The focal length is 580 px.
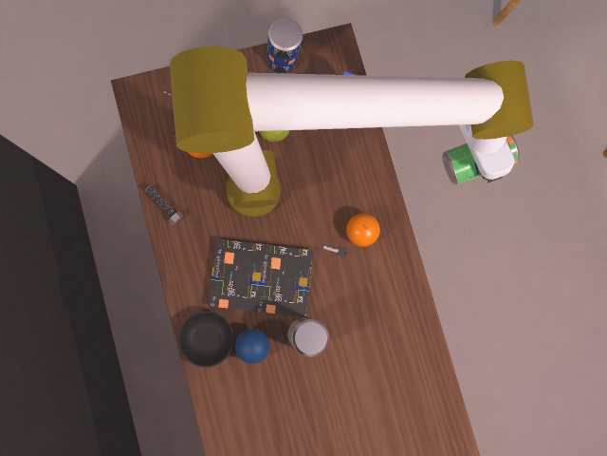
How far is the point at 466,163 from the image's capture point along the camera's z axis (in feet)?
3.503

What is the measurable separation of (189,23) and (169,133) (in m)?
1.027

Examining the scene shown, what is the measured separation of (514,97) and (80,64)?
163.9 cm

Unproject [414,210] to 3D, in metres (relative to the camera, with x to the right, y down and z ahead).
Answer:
(0.388, -0.061, 2.064)

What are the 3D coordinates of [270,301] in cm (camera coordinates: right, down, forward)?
(-6.5, 14.6, 115.7)

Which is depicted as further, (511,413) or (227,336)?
(511,413)

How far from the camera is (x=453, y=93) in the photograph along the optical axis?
778 mm

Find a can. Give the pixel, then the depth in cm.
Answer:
(308,336), 105.2 cm

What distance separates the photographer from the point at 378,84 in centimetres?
71.6

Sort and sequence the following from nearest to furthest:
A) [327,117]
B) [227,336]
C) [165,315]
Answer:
1. [327,117]
2. [227,336]
3. [165,315]

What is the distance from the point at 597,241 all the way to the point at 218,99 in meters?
1.909

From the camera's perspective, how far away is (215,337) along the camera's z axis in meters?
1.150

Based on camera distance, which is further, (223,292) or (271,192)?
(223,292)

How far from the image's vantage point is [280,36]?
111.3 cm

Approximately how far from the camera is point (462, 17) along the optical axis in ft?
7.112

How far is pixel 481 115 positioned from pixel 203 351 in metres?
0.678

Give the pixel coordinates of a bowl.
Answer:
(206, 339)

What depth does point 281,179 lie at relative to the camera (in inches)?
47.45

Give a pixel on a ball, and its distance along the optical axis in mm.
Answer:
(252,346), 1094 mm

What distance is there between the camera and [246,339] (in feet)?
3.611
